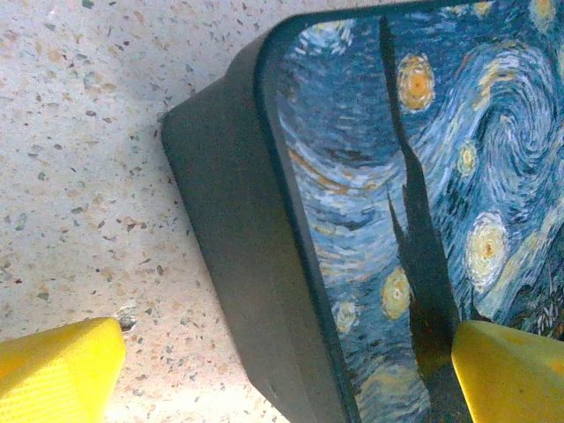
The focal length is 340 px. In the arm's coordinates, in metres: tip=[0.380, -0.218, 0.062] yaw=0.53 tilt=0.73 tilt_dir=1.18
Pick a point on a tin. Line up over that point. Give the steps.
Tin: at (256, 265)
Where the gripper would land: (286, 337)
Offset right in the picture ≈ -0.011 m
Offset up in the picture ≈ 0.021 m
Picture right, in the arm's axes = (cos(yaw), sin(yaw)) = (cos(0.53), sin(0.53)) = (0.863, 0.506)
Picture up, in the arm's axes = (-sin(yaw), cos(yaw)) = (-0.506, 0.863)
Move = offset right · picture right + offset up · picture up = -0.011 · (0.863, 0.506) + 0.021 · (-0.506, 0.863) = (-0.020, 0.013) m
Target = tip + move = (0.380, -0.218) + (-0.020, 0.013) = (0.360, -0.205) m
Distance to move = √((-0.020)² + 0.013²) = 0.024 m
Lined up to begin with (within 0.02 m)? 0.024 ≥ 0.02, so no
